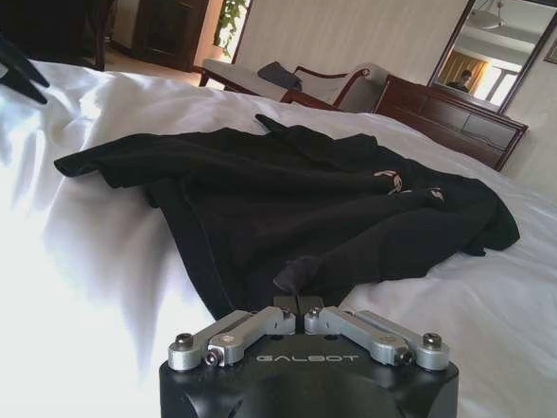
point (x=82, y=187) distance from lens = 31.3cm
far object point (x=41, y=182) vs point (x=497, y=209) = point (x=497, y=209)
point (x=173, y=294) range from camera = 25.7cm
